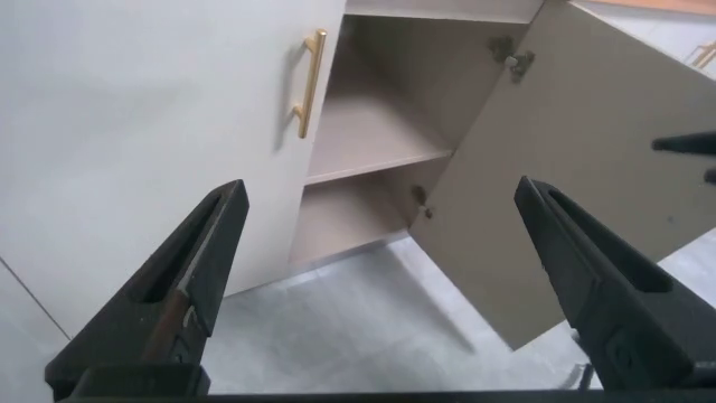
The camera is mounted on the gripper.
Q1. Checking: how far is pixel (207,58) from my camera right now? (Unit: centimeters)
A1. Approx. 36 centimetres.

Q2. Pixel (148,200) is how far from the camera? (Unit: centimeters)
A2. Approx. 46 centimetres.

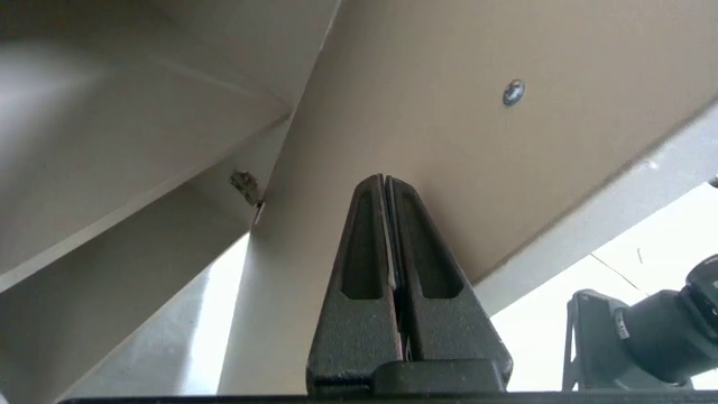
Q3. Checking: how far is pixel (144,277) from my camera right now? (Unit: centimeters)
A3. Approx. 53 centimetres.

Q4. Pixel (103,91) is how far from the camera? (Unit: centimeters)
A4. Approx. 36 centimetres.

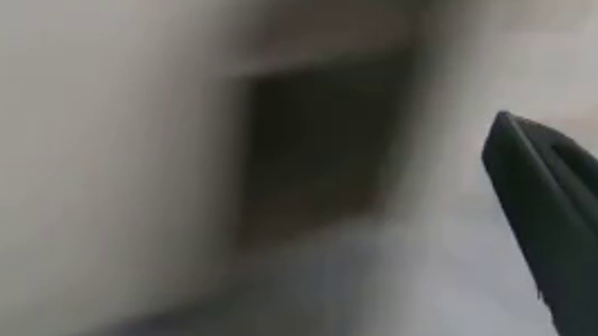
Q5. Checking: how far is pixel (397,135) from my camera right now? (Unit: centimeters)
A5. Approx. 86 centimetres.

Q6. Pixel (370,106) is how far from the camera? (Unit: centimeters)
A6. Approx. 80 centimetres.

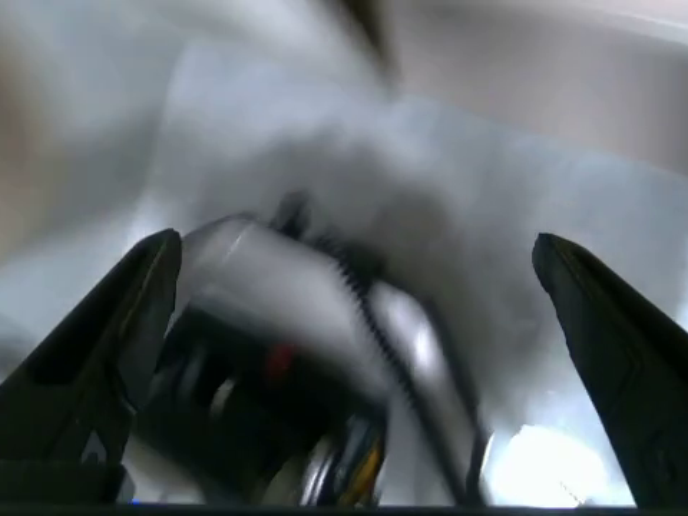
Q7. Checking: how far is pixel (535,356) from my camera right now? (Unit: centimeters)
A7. Approx. 65 centimetres.

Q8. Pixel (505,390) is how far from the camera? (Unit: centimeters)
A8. Approx. 67 centimetres.

